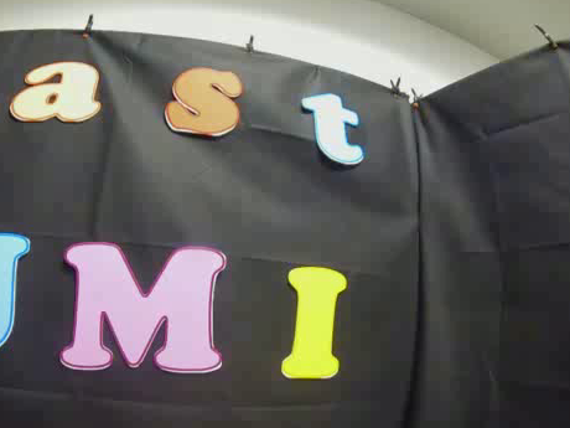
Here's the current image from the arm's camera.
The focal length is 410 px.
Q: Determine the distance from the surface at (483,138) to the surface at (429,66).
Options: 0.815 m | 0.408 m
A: 0.815 m
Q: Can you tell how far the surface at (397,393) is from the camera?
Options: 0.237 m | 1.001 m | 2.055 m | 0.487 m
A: 1.001 m
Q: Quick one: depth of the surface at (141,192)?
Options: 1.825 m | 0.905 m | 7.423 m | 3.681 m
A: 0.905 m
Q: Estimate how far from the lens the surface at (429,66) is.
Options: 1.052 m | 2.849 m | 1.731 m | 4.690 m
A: 1.731 m
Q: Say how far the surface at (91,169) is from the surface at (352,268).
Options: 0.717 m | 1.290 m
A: 0.717 m
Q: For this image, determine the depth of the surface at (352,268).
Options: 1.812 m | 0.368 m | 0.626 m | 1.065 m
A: 1.065 m
